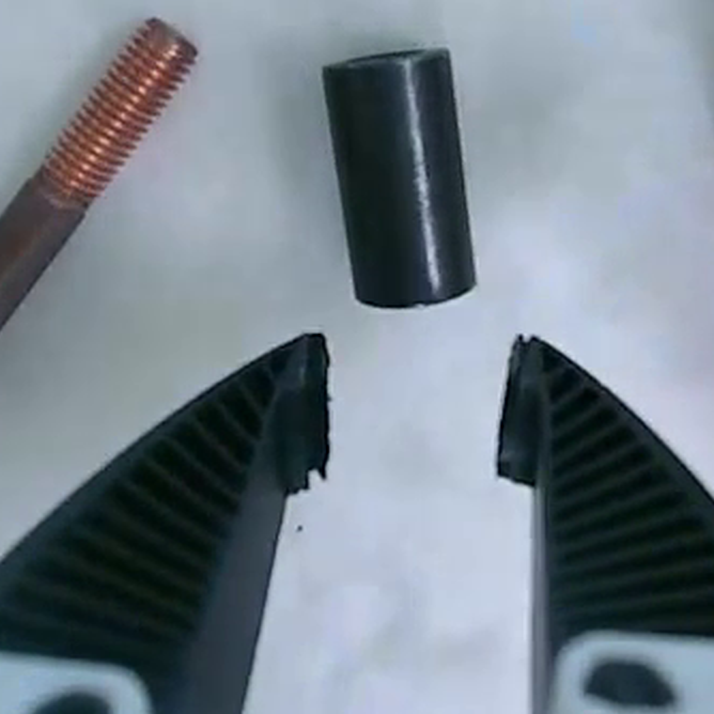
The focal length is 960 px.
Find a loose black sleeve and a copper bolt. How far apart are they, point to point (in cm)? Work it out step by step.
Loose black sleeve: at (400, 174), depth ≈ 14.3 cm
Copper bolt: at (18, 266), depth ≈ 15.2 cm
Difference across the image ≈ 6.2 cm
Depth difference = 15.2 - 14.3 = 0.9 cm
Total distance = √(difference across the image² + depth difference²) = √(6.2² + 0.9²) = 6.3 cm
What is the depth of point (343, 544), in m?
0.169
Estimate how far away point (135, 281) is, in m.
0.159
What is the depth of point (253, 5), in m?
0.150
